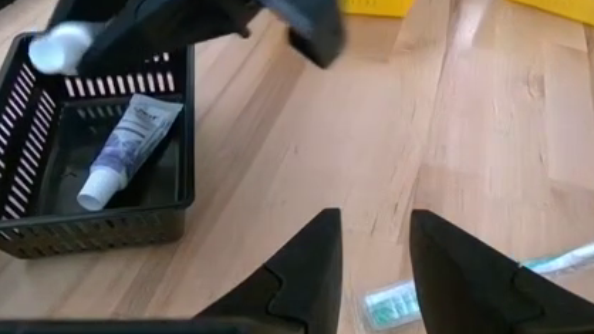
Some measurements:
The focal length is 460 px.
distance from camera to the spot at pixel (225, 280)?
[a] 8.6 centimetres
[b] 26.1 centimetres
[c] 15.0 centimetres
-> [b] 26.1 centimetres
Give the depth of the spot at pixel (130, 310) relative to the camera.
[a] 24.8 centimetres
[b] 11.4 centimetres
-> [a] 24.8 centimetres
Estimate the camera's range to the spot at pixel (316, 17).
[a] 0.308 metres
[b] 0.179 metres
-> [b] 0.179 metres
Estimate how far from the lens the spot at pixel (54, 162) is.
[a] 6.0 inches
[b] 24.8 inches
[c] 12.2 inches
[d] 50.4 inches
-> [c] 12.2 inches
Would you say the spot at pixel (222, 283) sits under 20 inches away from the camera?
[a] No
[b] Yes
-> [b] Yes
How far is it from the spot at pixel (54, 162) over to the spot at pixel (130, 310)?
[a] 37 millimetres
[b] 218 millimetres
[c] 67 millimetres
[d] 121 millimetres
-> [d] 121 millimetres
